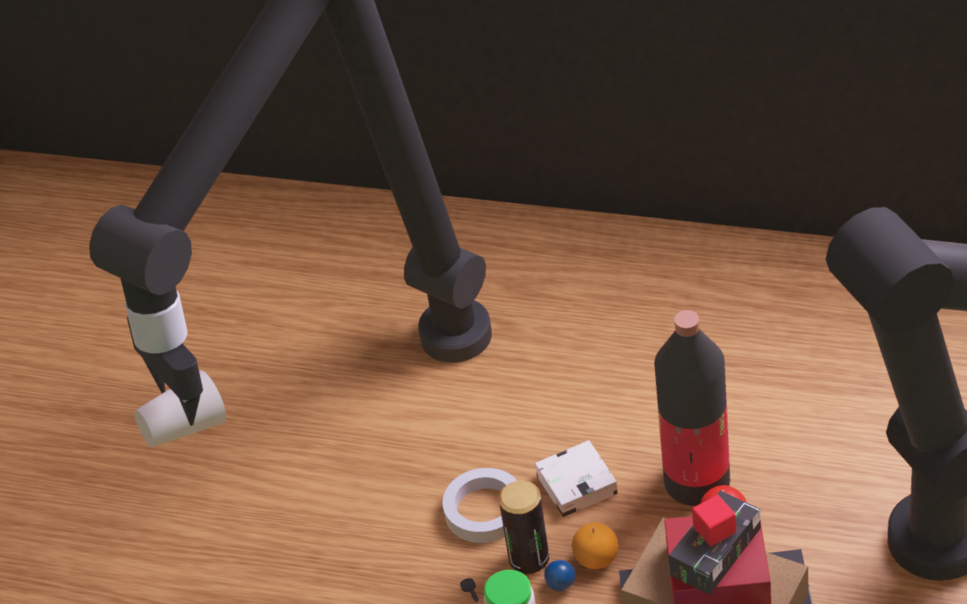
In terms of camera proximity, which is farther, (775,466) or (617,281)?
(617,281)

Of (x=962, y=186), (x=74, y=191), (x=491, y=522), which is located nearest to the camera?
(x=491, y=522)

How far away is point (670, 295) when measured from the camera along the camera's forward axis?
3.176 metres

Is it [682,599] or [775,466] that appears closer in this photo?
[682,599]

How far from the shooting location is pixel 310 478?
301.2cm

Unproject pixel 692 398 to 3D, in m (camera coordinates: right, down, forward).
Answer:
(0.259, 0.120, 2.753)

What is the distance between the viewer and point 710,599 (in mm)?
2665

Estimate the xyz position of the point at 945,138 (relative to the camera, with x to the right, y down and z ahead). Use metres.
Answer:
(0.632, -0.224, 3.032)

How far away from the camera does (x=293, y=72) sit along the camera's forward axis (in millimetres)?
3269

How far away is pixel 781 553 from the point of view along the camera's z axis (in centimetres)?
281.6

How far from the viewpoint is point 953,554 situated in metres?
2.764

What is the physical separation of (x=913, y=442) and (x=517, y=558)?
1.741ft

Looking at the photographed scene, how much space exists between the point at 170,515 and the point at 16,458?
261mm

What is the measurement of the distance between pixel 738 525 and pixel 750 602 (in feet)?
0.317

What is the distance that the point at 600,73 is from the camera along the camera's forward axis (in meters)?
3.111

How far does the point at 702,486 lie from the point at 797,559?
0.522 ft

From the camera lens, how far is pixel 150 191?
250.1 cm
